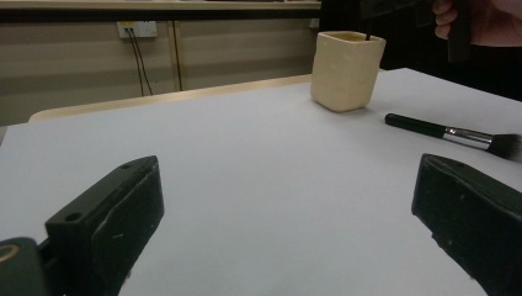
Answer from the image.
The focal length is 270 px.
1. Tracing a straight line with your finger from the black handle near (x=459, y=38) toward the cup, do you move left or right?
Left
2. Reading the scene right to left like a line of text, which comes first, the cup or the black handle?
The black handle
